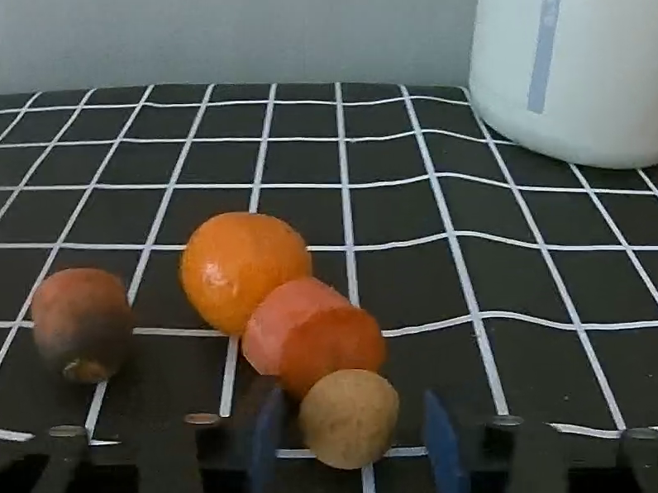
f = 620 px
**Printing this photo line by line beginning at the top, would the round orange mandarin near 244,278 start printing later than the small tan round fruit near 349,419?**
no

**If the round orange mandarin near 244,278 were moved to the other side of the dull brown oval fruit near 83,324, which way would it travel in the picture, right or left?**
left

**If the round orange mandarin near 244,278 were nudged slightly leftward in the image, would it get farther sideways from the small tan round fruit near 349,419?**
yes

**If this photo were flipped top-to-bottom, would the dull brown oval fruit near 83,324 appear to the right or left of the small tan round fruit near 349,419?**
left

